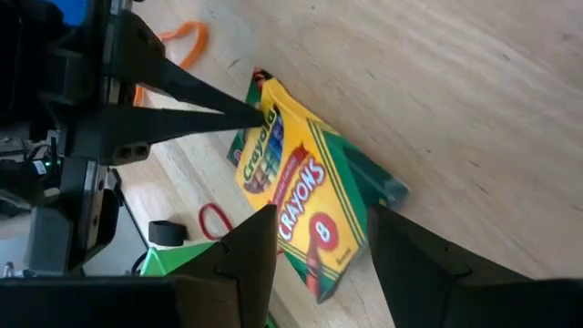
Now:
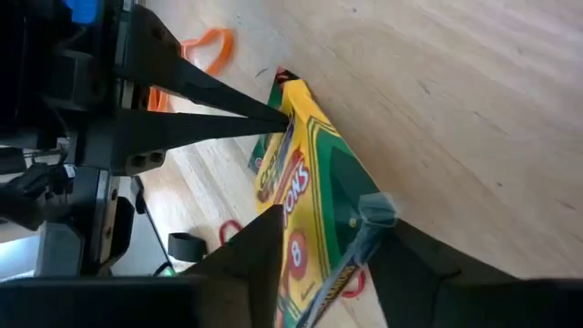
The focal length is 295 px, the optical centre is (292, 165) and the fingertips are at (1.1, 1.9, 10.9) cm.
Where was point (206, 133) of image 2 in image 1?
[189, 127]
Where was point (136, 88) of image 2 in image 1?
[122, 85]
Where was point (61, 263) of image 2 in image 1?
[50, 248]
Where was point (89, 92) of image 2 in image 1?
[79, 88]
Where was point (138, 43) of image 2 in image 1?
[124, 44]
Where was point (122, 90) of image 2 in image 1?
[109, 87]
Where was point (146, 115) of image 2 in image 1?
[132, 110]
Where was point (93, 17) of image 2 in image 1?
[83, 20]
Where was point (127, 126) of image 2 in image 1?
[114, 119]
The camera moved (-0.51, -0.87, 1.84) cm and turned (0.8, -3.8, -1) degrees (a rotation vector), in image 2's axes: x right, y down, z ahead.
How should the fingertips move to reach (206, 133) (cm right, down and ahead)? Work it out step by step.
Same point in image 1: (189, 127)
Lens distortion: small, but there's too little parallax to triangulate reliably
Depth by eye ≈ 14.7 cm
Right of the camera = (x − centre x) × depth ÷ focal length = (206 − 292) × 14.7 ÷ 295 = -4.3 cm
Down from the camera = (y − centre y) × depth ÷ focal length = (133 − 165) × 14.7 ÷ 295 = -1.6 cm
Offset = (right, down, depth) − fingertips = (-4.3, -1.6, 14.7) − (1.1, 1.9, 10.9) = (-5.4, -3.5, 3.8) cm
Between the fingers? no
